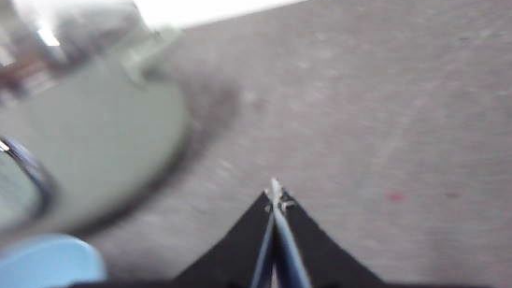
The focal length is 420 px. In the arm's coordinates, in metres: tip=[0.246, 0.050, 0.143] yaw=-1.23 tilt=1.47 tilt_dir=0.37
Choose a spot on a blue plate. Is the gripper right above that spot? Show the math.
Blue plate: pixel (50, 261)
Where the gripper would land: below the picture
Error right in the picture ≈ -0.178 m
Error up in the picture ≈ 0.101 m
Picture right, in the arm's axes = (cos(yaw), sin(yaw)) = (cos(-1.23), sin(-1.23)) = (0.334, -0.942)
Picture up, in the arm's axes = (-sin(yaw), cos(yaw)) = (0.942, 0.334)
Move = error right × picture right + error up × picture up = -0.178 × (0.334, -0.942) + 0.101 × (0.942, 0.334) = (0.036, 0.201) m
Target = tip + move = (0.246, 0.050) + (0.036, 0.201) = (0.282, 0.251) m
Distance to move = √(0.036² + 0.201²) = 0.204 m
Lined up (within 0.02 m)? 0.204 ≥ 0.02, so no
